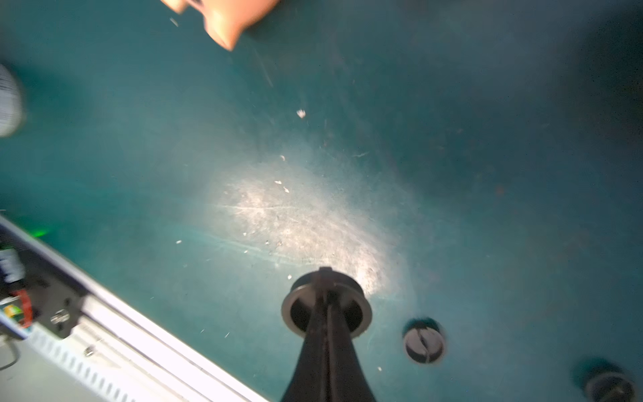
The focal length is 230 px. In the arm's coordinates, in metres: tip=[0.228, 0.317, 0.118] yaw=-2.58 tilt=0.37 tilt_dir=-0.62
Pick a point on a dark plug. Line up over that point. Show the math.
Dark plug: at (295, 299)
Where the gripper would land: (339, 237)
Offset right in the image ~ -0.012 m
Offset up in the image ~ 0.007 m, after correcting for the viewing angle (in raw pixels, the point is below the landing spot)
Image right, in the arm's axes = (cos(yaw), sin(yaw)) = (cos(-2.58), sin(-2.58)) = (-0.846, -0.533)
Image up, in the arm's axes = (-sin(yaw), cos(yaw)) = (0.533, -0.846)
Move = offset right * image right + offset up * image up = -0.012 * (-0.846, -0.533) + 0.007 * (0.533, -0.846) = (0.014, 0.000) m
Target = tip + move = (0.228, 0.317) + (0.014, 0.000) = (0.242, 0.317) m
Length of the move = sqrt(0.014**2 + 0.000**2) = 0.014 m
Lined up to begin with (within 0.02 m)? 0.014 < 0.02, so yes
